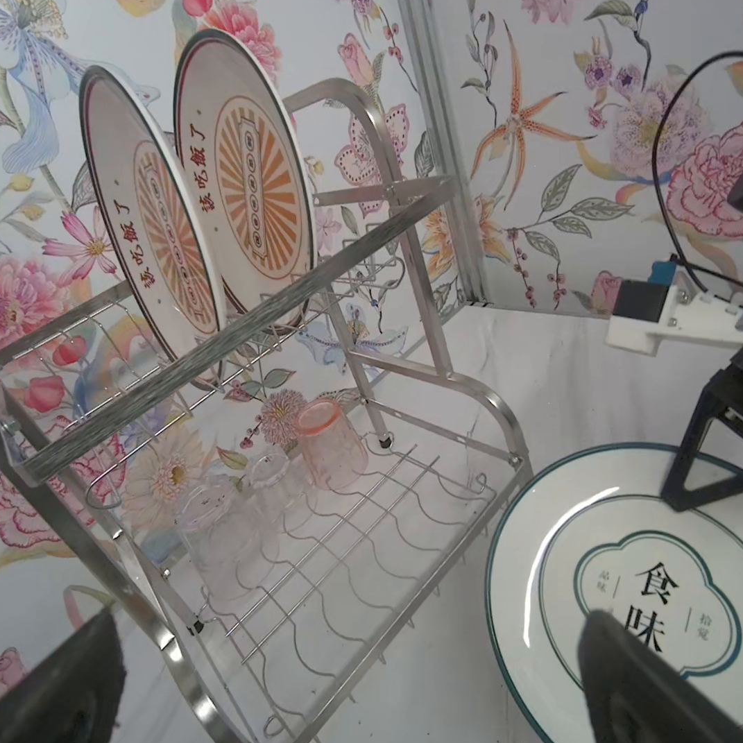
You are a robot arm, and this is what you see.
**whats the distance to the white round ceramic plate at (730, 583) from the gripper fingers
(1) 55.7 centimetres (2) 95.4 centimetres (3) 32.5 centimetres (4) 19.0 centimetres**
(3) 32.5 centimetres

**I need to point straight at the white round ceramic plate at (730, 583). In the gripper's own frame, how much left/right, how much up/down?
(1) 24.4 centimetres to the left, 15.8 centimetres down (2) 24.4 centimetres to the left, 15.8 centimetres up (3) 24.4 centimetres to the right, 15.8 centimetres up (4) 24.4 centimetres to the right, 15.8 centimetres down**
(4) 24.4 centimetres to the right, 15.8 centimetres down

